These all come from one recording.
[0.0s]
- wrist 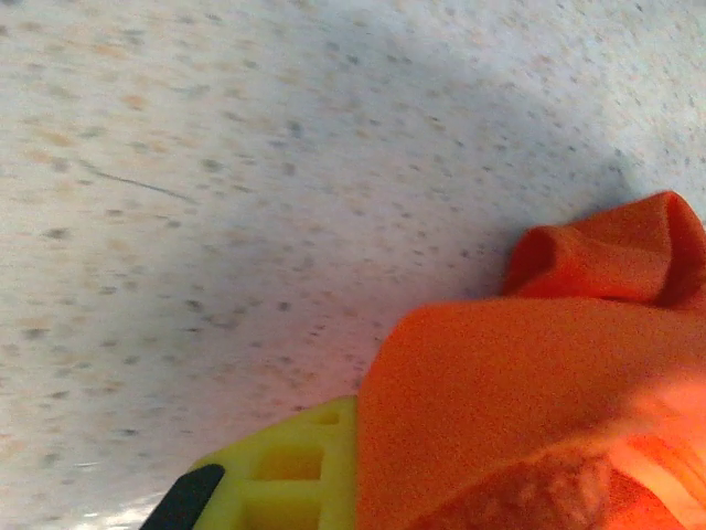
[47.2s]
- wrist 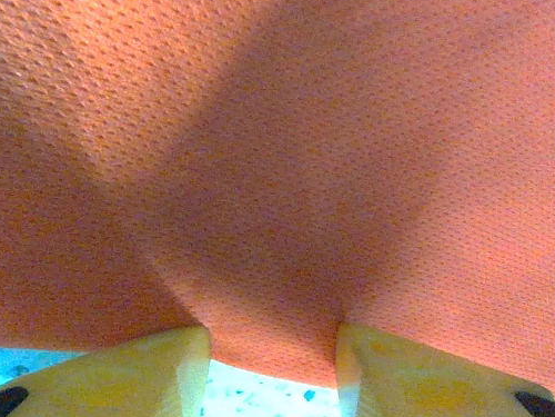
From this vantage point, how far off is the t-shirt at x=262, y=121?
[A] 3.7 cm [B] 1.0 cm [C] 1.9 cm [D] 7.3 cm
[D] 7.3 cm
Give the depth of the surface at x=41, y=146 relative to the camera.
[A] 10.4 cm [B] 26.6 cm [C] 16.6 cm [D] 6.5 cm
[D] 6.5 cm
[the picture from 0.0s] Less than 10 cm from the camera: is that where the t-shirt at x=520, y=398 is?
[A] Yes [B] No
[A] Yes
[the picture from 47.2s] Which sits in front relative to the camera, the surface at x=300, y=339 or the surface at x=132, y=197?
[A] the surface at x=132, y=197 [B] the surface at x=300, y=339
[A] the surface at x=132, y=197
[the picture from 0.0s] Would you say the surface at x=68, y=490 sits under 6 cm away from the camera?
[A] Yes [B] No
[B] No
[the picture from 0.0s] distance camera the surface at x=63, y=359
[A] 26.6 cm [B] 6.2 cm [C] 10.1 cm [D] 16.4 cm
[C] 10.1 cm
